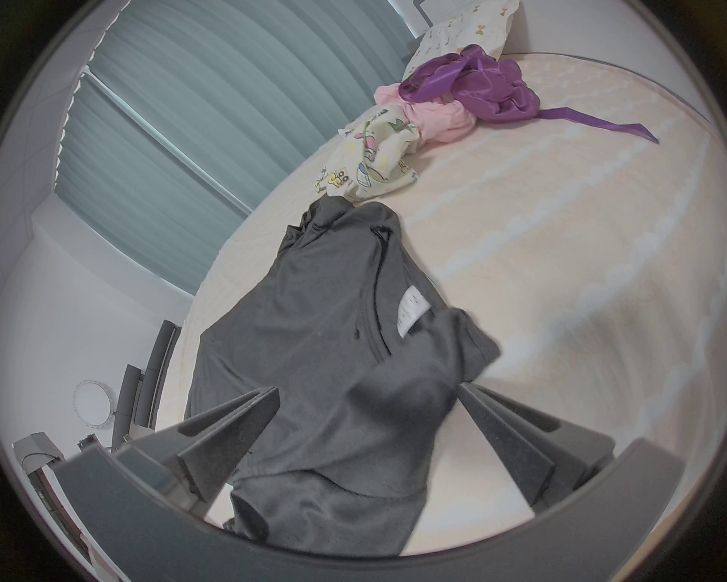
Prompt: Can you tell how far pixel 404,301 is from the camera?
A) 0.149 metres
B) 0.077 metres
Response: A)

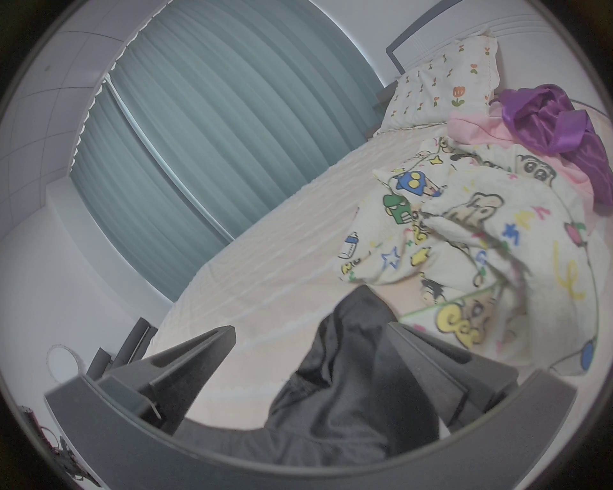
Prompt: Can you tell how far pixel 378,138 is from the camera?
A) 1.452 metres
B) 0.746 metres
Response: B)

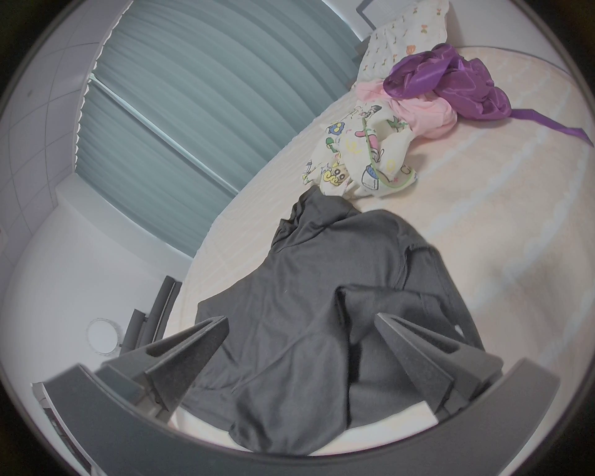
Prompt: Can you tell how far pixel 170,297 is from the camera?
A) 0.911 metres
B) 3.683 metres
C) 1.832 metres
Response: C)

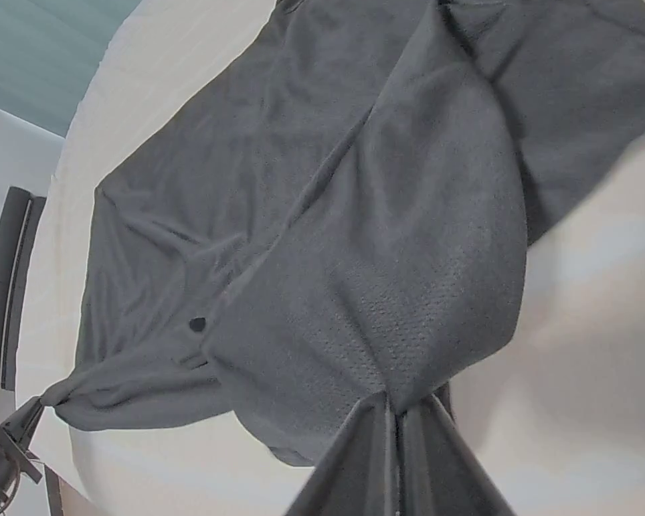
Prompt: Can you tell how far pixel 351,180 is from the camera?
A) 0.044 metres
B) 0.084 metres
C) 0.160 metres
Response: C)

